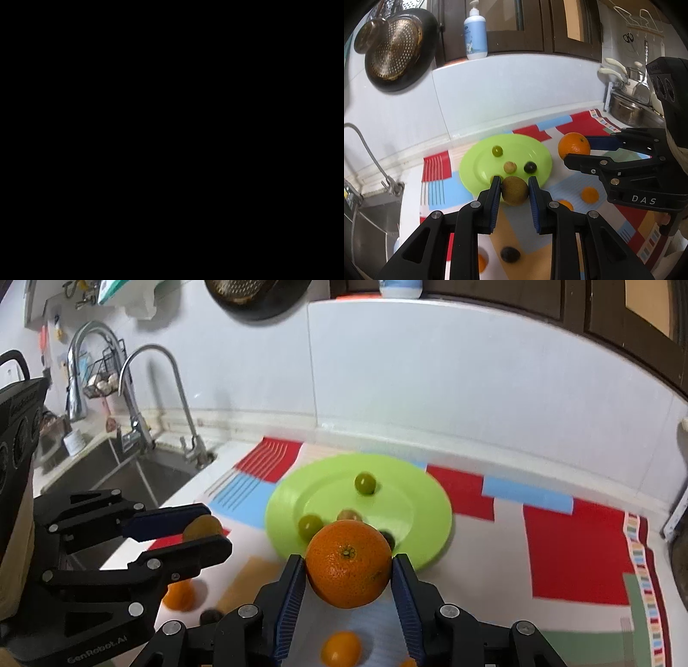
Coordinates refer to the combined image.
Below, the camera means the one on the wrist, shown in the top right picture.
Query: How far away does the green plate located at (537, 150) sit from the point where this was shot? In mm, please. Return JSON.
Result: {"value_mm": 331}
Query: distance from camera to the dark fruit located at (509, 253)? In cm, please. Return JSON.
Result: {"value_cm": 14.0}
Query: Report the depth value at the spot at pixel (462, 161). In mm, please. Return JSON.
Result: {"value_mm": 311}
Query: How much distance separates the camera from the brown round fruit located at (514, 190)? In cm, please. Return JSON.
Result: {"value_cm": 10.6}
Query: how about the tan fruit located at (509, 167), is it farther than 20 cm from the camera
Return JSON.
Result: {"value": true}
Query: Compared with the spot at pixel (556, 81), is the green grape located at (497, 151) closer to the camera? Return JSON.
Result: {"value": true}
